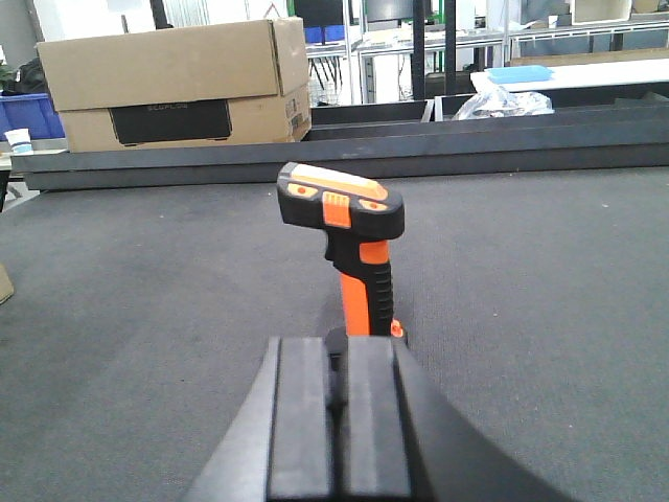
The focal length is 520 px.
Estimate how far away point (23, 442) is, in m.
0.429
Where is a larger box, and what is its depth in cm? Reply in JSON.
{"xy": [220, 84], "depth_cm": 100.6}
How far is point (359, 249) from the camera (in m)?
0.431
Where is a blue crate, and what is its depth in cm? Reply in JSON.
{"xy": [31, 112], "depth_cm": 179.3}
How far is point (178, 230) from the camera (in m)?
0.845
